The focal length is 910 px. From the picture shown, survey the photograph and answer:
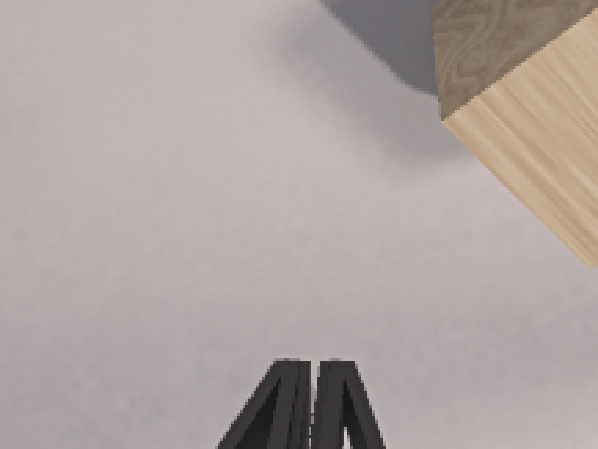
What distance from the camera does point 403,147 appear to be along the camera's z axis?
8.56 inches

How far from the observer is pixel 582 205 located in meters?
0.167

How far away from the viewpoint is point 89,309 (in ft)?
0.851

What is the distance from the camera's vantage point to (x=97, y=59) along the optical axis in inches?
8.24

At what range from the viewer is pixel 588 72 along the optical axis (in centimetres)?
14.9

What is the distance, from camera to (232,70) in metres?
0.208

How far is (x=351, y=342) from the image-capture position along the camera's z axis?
0.855ft

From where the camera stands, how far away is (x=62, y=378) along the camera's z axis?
278mm

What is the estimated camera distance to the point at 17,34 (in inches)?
8.15
